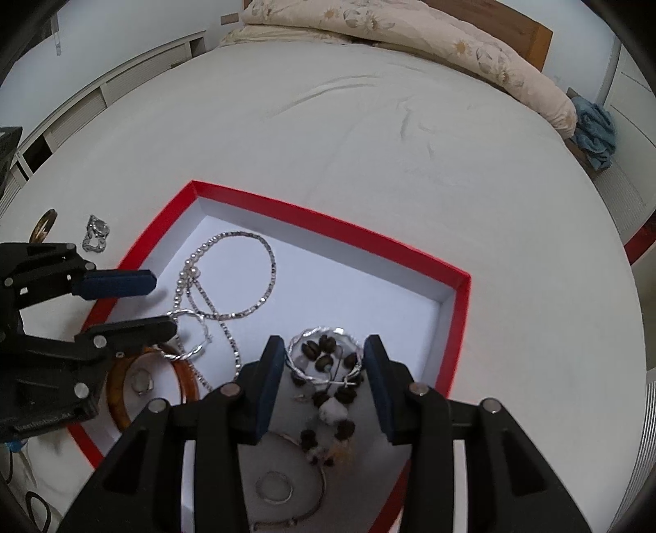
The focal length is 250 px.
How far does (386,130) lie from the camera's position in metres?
0.277

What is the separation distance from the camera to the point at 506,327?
152 millimetres

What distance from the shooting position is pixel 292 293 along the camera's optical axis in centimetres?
15.5

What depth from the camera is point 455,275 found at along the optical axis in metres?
0.126

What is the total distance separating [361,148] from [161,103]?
482 mm

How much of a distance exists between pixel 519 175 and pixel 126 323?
0.450 meters

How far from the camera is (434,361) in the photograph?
0.122 metres

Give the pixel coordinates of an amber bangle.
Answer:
(119, 402)

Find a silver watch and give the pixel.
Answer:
(96,234)

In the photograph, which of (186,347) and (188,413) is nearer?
(188,413)

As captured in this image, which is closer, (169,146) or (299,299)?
(299,299)

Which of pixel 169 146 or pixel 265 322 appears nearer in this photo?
pixel 265 322

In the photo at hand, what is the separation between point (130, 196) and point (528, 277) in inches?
16.41

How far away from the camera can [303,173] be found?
222 mm

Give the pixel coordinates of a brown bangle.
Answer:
(43, 226)

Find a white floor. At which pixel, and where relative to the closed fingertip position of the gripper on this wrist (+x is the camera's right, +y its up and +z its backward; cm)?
[514,315], offset (14.9, 0.4, -2.8)

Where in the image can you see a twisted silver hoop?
(193, 353)

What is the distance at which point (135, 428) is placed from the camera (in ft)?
0.164

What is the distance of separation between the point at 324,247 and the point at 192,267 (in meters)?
0.097

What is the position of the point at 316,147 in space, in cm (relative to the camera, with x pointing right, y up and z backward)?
(-1.0, 13.7, -24.6)

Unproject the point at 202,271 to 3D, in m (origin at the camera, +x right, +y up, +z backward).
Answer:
(-0.086, 0.003, -0.162)

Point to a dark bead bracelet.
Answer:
(328, 365)

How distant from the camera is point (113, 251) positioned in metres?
0.172
